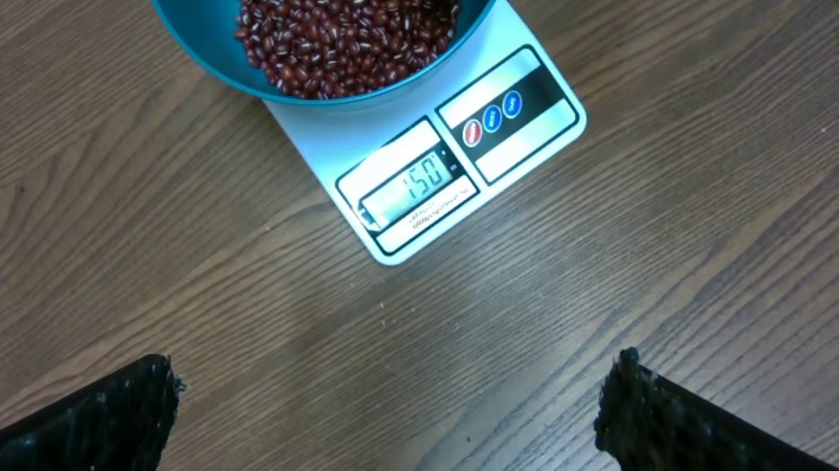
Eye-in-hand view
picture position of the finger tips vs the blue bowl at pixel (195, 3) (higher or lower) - lower
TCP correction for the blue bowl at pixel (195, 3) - 100 mm to the left, then 72 mm up
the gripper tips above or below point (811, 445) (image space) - above
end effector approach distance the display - 178 mm
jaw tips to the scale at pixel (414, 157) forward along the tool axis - 185 mm
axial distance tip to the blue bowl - 178 mm
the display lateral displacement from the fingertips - 9 mm to the right
